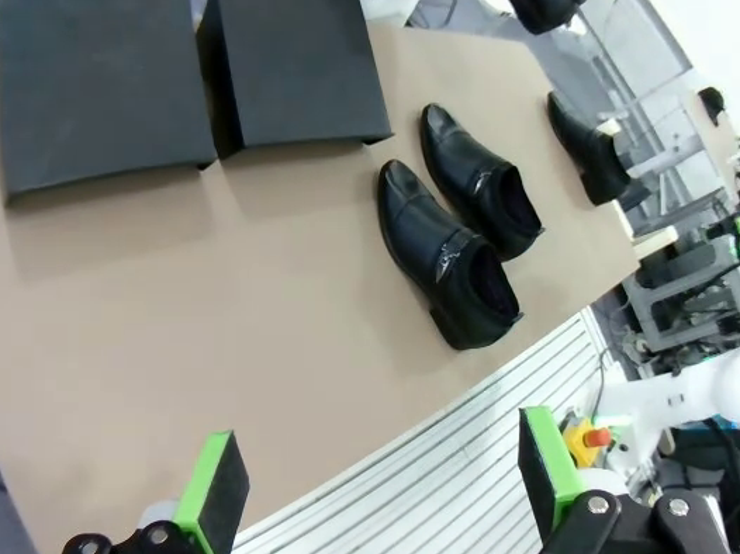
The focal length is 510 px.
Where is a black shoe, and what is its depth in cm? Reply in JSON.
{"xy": [450, 263], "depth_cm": 60.7}
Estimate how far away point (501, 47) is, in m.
1.02
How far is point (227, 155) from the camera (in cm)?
55.8
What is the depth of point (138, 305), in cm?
46.0
